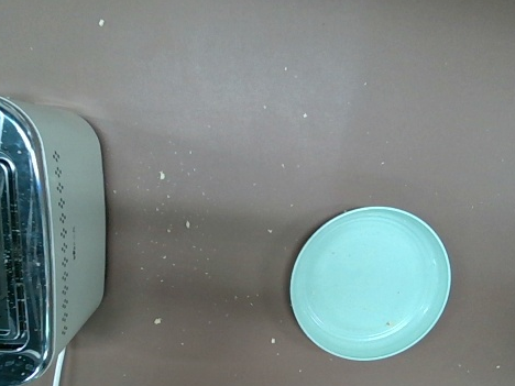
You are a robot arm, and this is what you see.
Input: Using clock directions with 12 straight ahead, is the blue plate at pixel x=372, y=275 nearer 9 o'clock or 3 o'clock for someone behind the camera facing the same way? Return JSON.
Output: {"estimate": "3 o'clock"}
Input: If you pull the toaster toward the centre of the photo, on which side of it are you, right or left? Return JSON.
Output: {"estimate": "right"}
